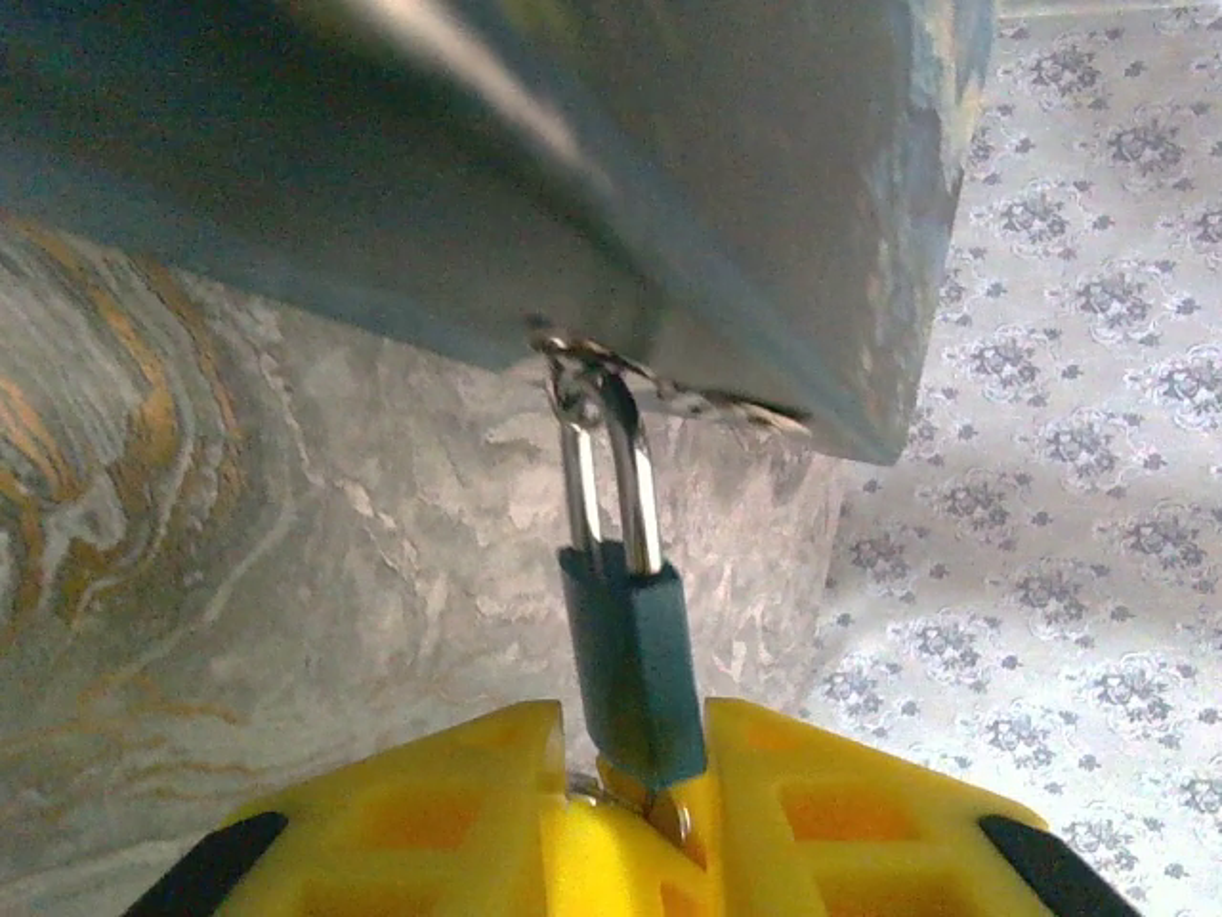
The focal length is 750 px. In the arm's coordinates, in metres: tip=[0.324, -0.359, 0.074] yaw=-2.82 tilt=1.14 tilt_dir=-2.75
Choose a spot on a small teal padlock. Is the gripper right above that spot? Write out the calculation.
Small teal padlock: pixel (631, 640)
Going straight down, the gripper lands at: (630, 741)
Error right in the picture ≈ -0.003 m
Error up in the picture ≈ 0.018 m
Picture right, in the arm's axes = (cos(yaw), sin(yaw)) = (cos(-2.82), sin(-2.82)) = (-0.949, -0.316)
Picture up, in the arm's axes = (-sin(yaw), cos(yaw)) = (0.316, -0.949)
Move = error right × picture right + error up × picture up = -0.003 × (-0.949, -0.316) + 0.018 × (0.316, -0.949) = (0.009, -0.016) m
Target = tip + move = (0.324, -0.359) + (0.009, -0.016) = (0.333, -0.375) m
Distance to move = √(0.009² + (-0.016)²) = 0.018 m
Lined up (within 0.02 m)? 0.018 < 0.02, so yes
